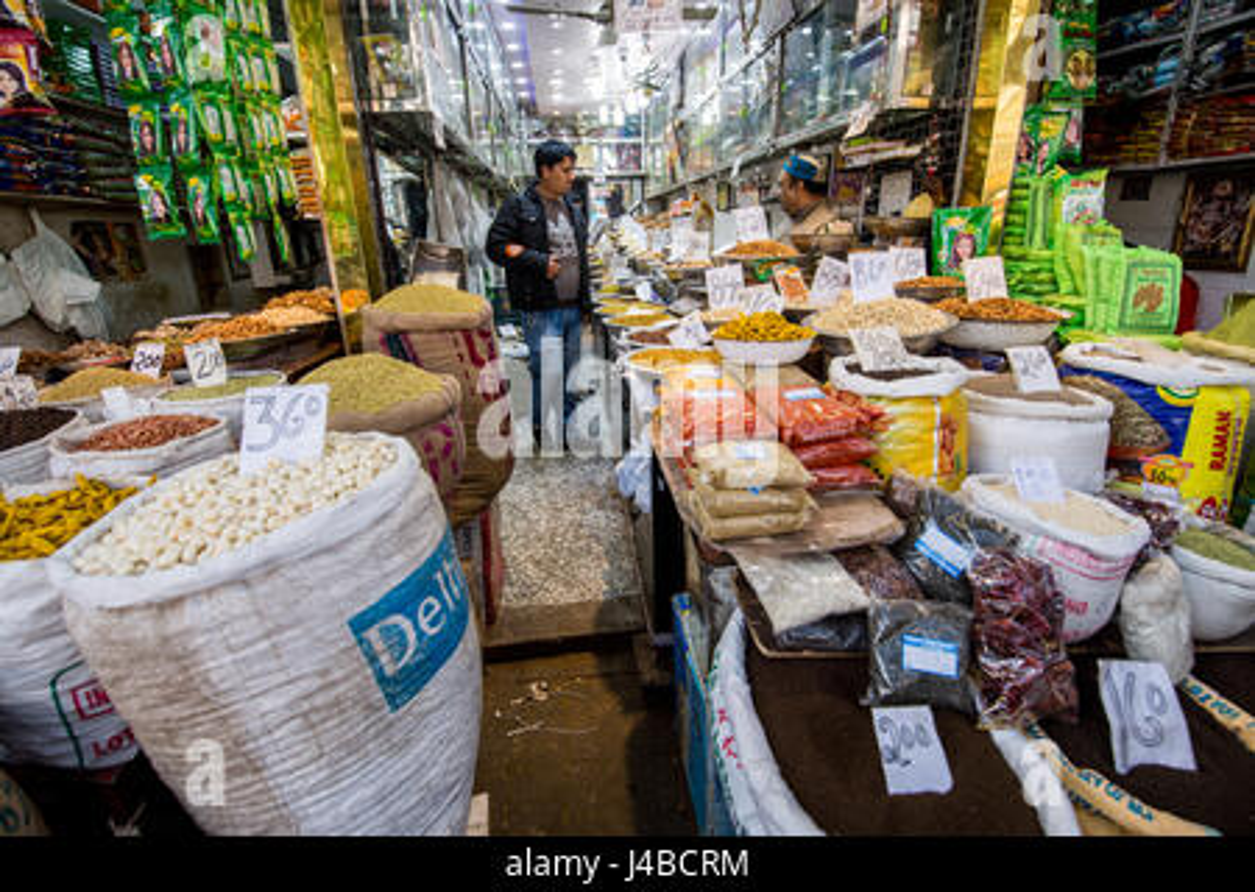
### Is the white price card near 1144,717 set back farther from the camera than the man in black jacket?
no

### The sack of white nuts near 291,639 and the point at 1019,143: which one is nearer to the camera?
sack of white nuts near 291,639

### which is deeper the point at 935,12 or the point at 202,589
point at 935,12

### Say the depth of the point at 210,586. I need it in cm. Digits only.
93.6

